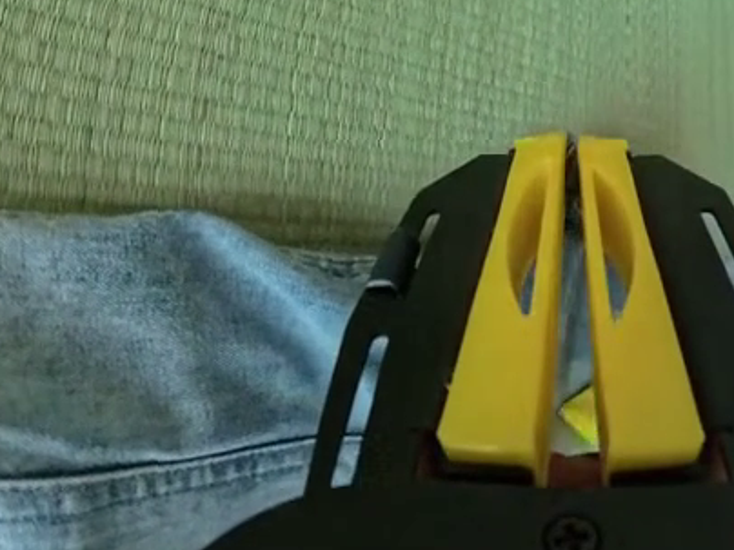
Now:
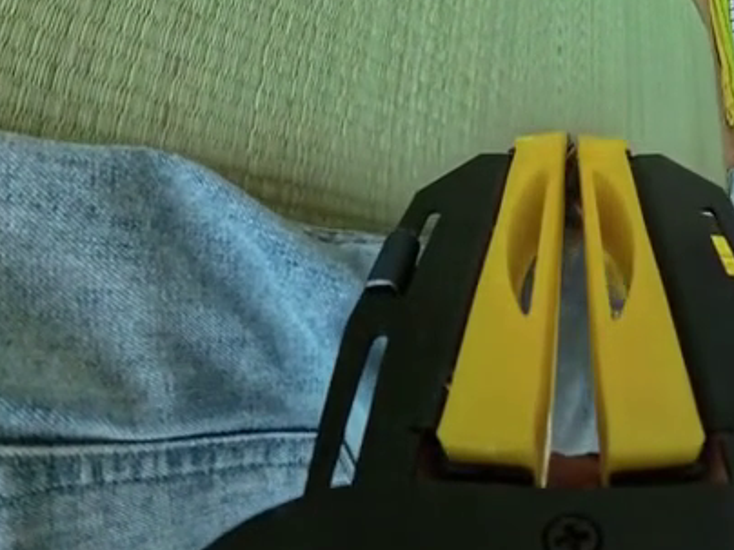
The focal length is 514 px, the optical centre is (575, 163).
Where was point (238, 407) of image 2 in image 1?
[276, 421]
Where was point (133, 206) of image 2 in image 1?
[166, 264]
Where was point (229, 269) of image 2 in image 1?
[259, 304]
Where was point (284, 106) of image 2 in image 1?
[317, 128]
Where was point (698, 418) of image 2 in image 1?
on the gripper
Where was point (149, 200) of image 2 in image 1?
[180, 256]
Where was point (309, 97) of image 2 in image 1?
[344, 115]
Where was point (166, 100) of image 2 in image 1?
[198, 144]
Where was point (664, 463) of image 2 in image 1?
on the gripper
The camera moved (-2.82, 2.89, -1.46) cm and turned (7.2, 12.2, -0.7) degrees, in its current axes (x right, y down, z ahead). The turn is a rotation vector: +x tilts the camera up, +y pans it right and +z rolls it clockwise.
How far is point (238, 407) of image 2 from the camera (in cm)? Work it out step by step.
In image 1: (276, 421)
Lens distortion: too large to triangulate
Estimated depth ≈ 11.9 cm
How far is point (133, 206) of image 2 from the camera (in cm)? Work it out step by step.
In image 1: (166, 264)
Lens distortion: too large to triangulate
Estimated depth ≈ 9.9 cm
